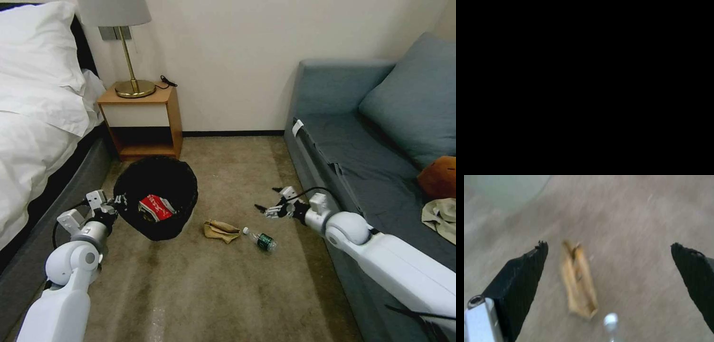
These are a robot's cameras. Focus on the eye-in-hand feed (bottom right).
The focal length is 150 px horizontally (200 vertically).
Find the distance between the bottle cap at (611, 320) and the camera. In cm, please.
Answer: Approx. 41.9 cm.
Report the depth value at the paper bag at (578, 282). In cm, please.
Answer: Approx. 43.1 cm.
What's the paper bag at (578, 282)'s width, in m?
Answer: Approx. 0.087 m.
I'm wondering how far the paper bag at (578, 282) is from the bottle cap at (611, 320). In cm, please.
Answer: Approx. 11.9 cm.
